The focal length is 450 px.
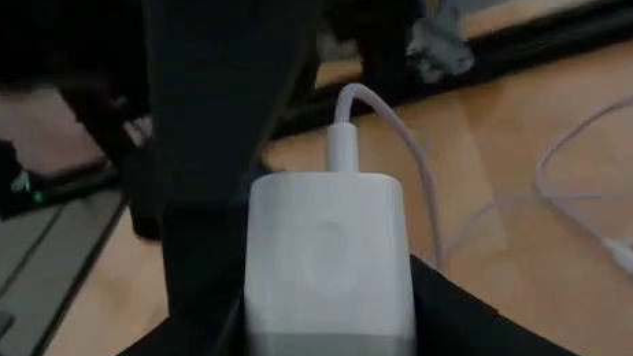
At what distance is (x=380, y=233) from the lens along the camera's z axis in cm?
8.4

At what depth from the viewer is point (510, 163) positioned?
0.37 meters

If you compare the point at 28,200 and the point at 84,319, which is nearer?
the point at 84,319

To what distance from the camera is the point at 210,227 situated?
0.360 ft

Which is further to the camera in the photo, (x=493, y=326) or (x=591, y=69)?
(x=591, y=69)

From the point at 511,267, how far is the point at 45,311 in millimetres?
447

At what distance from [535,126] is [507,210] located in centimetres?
10.2

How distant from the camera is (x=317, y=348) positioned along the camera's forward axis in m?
0.07

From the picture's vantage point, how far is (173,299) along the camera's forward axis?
0.10 meters

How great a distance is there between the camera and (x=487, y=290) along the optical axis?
290mm

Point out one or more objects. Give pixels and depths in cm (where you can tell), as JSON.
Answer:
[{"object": "thin white cable", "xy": [419, 158]}, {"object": "tabletop", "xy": [574, 301], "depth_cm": 26.6}, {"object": "charger", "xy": [329, 274], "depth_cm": 8.0}]

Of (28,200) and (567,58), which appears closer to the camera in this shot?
(567,58)

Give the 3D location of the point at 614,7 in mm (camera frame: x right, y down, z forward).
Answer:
(289, -166, 462)

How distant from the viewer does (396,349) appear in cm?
7.5

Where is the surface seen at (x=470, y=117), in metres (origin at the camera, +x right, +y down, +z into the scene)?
(0.146, -0.058, 0.440)

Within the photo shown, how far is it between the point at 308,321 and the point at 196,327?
0.066 feet

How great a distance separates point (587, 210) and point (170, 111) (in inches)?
12.63

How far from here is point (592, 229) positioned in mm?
300
